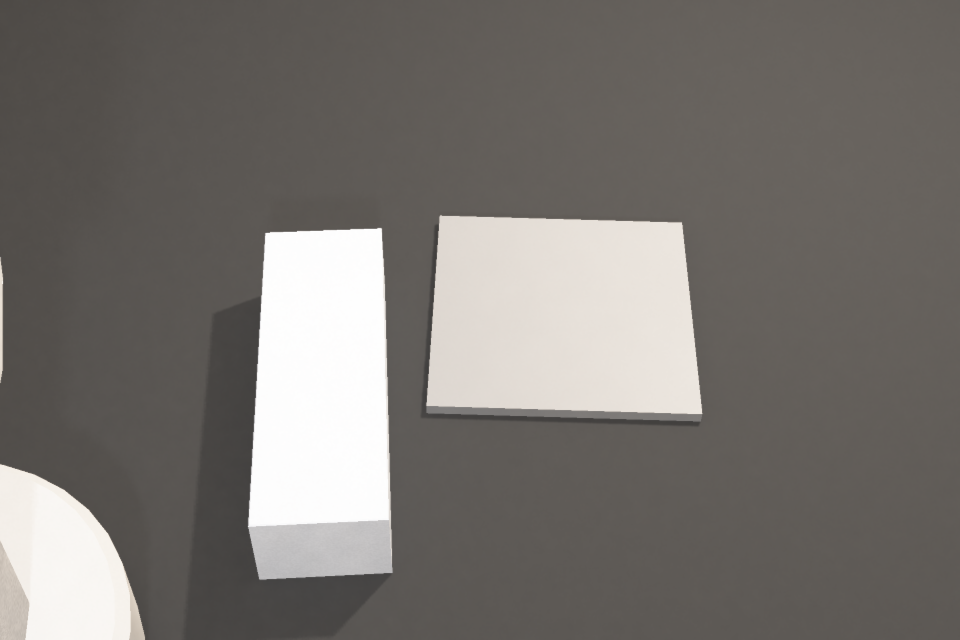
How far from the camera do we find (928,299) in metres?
0.543

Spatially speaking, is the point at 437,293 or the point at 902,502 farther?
the point at 437,293

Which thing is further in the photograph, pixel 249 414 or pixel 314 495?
pixel 249 414

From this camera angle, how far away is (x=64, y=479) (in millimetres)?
478

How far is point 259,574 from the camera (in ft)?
1.472

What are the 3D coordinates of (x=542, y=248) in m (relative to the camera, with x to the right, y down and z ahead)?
(0.026, -0.030, 0.554)

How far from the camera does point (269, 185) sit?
1.916ft

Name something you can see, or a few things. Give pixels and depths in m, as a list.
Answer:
- tile (562,320): 0.527 m

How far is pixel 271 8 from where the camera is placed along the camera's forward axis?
67.2 cm

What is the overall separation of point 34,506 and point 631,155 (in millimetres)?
304

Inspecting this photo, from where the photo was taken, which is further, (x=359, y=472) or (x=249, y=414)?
(x=249, y=414)

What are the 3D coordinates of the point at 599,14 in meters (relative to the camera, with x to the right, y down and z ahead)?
(0.061, -0.155, 0.673)

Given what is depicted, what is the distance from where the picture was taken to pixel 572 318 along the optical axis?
52.7 centimetres

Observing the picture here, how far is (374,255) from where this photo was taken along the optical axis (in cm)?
50.9

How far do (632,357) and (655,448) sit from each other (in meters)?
0.041

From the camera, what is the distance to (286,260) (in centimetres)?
50.7

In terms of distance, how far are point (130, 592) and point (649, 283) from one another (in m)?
0.239

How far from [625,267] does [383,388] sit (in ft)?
0.434
